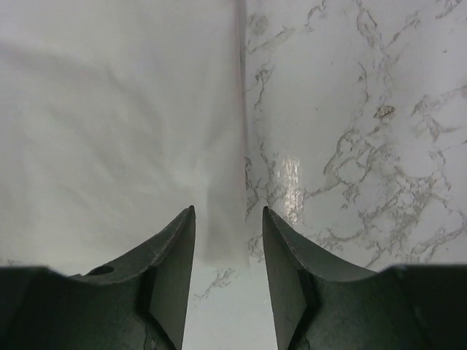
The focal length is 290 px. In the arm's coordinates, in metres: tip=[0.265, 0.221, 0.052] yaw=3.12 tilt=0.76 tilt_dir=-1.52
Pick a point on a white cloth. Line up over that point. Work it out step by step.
White cloth: pixel (122, 122)
Spot straight below the gripper: (233, 200)
Gap right in the picture ≈ -0.071 m
Gap up in the picture ≈ 0.051 m
Picture right, in the arm's axes = (cos(yaw), sin(yaw)) = (cos(3.12), sin(3.12)) = (-1.000, 0.022)
Picture up, in the arm's axes = (-sin(yaw), cos(yaw)) = (-0.022, -1.000)
Move = gap right × picture right + gap up × picture up = -0.071 × (-1.000, 0.022) + 0.051 × (-0.022, -1.000) = (0.070, -0.053) m
Target = tip + move = (0.265, 0.221) + (0.070, -0.053) = (0.335, 0.168) m
Length of the move = √(0.070² + (-0.053)²) = 0.088 m
Lined up before the move (within 0.02 m)? 0.088 ≥ 0.02, so no
